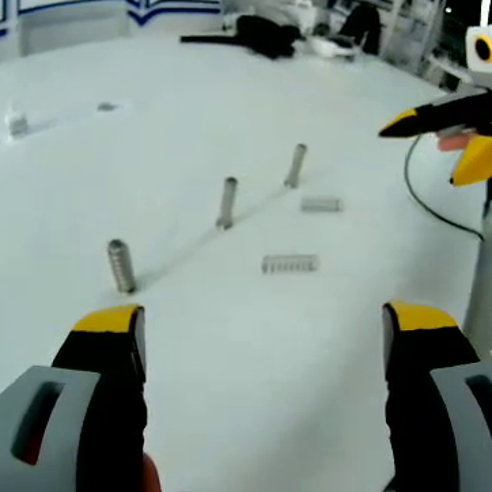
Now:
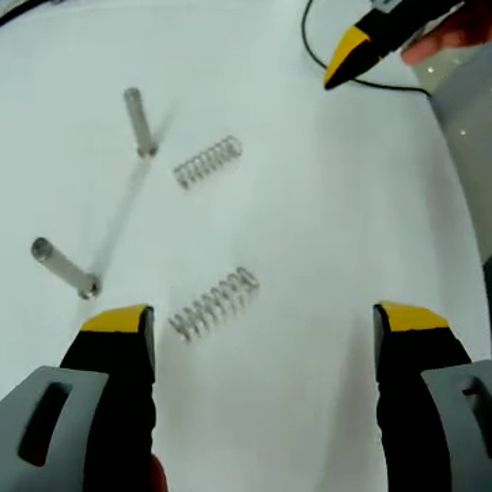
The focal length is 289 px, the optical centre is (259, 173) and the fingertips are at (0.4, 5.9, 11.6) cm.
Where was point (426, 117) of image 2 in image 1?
[471, 254]
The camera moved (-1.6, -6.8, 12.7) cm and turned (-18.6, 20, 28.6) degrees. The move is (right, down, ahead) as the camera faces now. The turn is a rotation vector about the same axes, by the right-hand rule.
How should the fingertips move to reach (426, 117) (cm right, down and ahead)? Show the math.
Same point in image 1: (471, 254)
Lens distortion: too large to triangulate
Estimated depth ≈ 27.6 cm
Right of the camera ≈ 18.4 cm
Down from the camera ≈ -6.2 cm
From the fingertips = (right, down, depth) - fingertips = (18.4, -6.2, 27.6) - (0.4, 5.9, 11.6) = (18.0, -12.1, 16.0) cm
Between the fingers? no
